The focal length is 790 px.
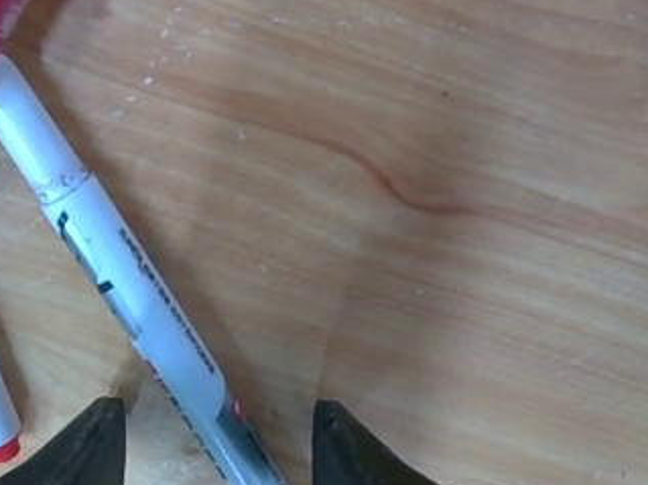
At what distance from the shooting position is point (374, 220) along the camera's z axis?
13.3cm

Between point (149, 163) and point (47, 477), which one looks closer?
point (47, 477)

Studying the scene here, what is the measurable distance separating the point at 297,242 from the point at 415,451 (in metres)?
0.05

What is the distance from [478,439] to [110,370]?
0.07 meters

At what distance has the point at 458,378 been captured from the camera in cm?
14.7

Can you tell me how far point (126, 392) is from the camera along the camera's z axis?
0.14m

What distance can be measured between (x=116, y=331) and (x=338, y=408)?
4.2 centimetres

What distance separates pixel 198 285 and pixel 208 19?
44 millimetres

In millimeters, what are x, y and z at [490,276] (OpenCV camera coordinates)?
(28, 6, 139)

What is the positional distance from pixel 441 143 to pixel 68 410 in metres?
0.08

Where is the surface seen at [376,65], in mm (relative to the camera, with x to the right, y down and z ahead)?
(7, -26, 122)

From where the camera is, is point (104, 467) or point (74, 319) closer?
point (104, 467)

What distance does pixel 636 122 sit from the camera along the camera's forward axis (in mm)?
129

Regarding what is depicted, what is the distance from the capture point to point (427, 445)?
0.503 feet

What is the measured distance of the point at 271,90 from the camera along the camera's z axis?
123 millimetres

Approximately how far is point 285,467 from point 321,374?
0.02 m

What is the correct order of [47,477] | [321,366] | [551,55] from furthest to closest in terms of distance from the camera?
1. [321,366]
2. [551,55]
3. [47,477]

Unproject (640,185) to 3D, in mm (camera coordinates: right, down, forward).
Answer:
(50, -9, 133)

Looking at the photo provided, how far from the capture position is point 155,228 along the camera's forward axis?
131mm

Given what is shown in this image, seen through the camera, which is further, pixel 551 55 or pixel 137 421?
pixel 137 421

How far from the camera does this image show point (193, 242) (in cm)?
13.2

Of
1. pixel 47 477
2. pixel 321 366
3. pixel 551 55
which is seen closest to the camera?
pixel 47 477

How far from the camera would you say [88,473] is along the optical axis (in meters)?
0.10
